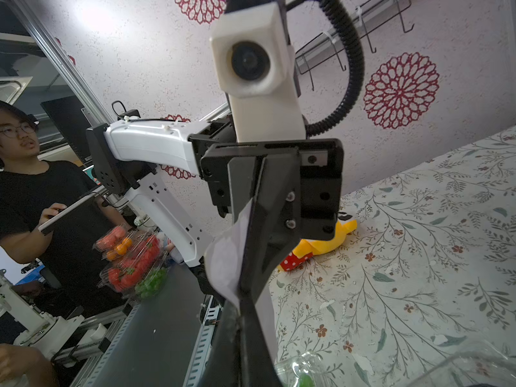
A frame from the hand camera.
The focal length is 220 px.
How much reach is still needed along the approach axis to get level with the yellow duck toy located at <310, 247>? ~30.9 centimeters
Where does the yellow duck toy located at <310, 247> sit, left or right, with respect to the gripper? right
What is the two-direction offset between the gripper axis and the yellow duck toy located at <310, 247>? 15.1 centimeters right, 22.9 centimeters down
